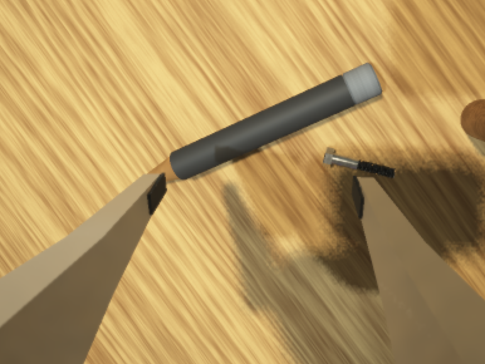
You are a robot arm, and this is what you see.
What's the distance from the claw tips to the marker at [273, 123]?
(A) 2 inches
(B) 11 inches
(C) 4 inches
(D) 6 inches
A
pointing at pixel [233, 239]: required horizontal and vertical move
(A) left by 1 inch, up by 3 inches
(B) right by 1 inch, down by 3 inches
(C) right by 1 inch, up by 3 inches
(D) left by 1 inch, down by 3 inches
D
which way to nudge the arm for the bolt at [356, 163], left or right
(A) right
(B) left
A
